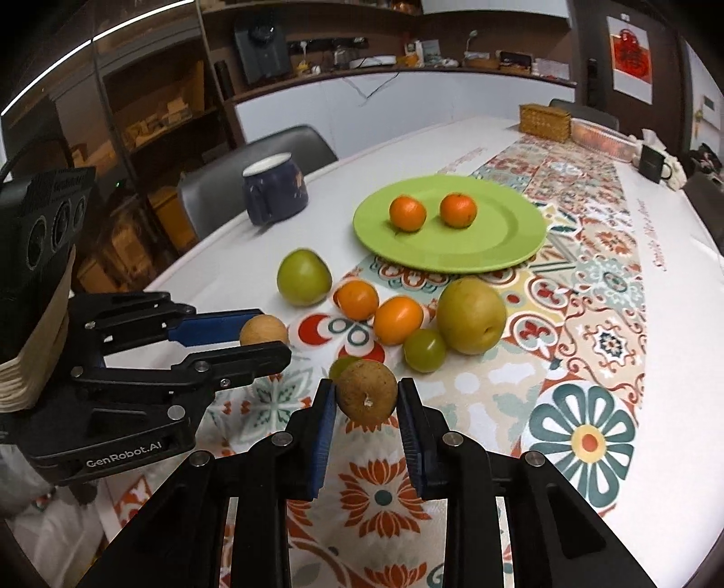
depth of pixel (445, 116) 1518 millimeters
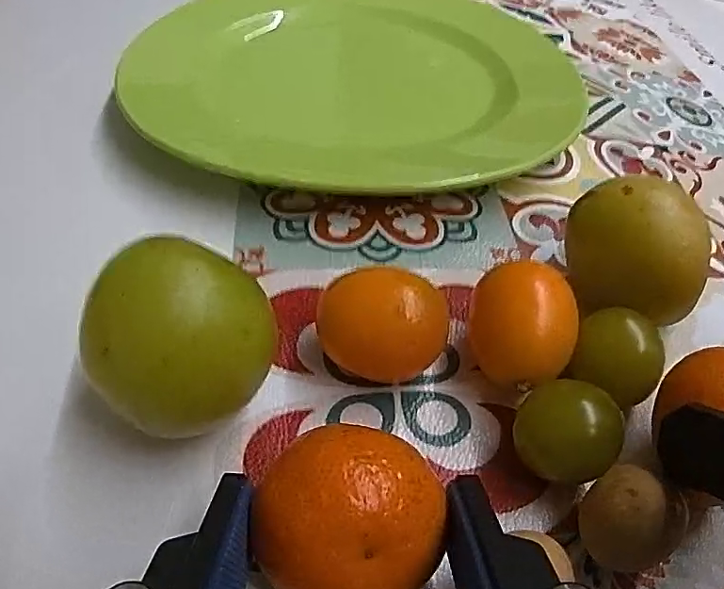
depth of pixel (354, 264) 190 millimeters
